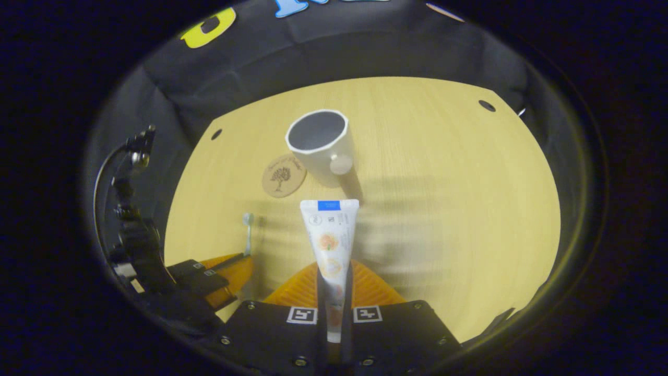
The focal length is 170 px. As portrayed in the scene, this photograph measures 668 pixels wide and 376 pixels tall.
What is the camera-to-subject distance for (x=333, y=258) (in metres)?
0.118

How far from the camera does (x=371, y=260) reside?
0.691 feet

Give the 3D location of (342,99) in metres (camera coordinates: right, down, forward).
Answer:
(0.032, -0.289, 0.346)

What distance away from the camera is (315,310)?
72 mm

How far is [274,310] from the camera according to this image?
2.69 inches

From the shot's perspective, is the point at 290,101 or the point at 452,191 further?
the point at 290,101

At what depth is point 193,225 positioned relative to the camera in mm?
309

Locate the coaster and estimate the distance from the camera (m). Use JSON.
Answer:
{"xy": [284, 175], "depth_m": 0.285}

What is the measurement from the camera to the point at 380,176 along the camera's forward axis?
0.826ft

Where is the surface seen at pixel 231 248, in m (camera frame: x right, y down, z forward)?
(-0.174, 0.089, 0.263)

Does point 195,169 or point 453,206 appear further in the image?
point 195,169

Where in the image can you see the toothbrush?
(248, 232)

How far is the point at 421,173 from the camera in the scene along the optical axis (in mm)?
238

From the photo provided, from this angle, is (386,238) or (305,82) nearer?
(386,238)

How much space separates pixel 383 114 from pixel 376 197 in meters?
0.214

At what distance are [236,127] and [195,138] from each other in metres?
0.690

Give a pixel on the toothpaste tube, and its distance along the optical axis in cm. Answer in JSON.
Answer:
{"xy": [330, 239], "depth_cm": 11.7}

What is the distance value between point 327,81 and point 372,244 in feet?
1.878

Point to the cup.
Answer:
(318, 141)

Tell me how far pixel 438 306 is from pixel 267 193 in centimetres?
33.5

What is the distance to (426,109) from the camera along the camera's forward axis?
28.2 cm
